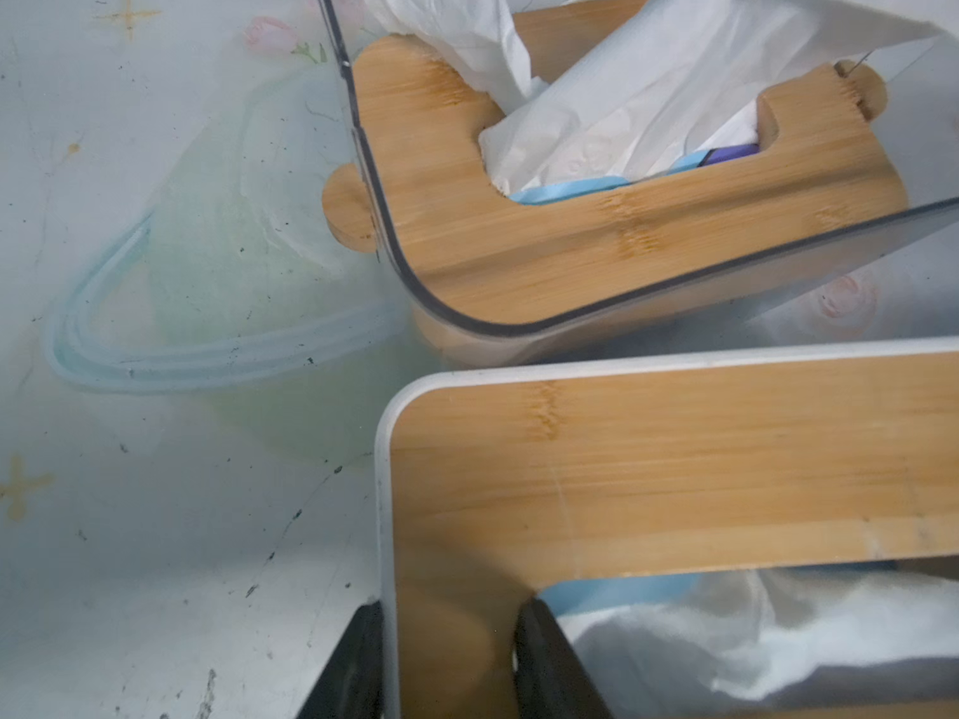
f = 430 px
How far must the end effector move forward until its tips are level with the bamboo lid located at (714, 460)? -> around 14 millimetres
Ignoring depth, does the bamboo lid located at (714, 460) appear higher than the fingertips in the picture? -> yes
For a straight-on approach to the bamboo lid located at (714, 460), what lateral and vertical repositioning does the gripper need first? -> 59 millimetres right, 27 millimetres up
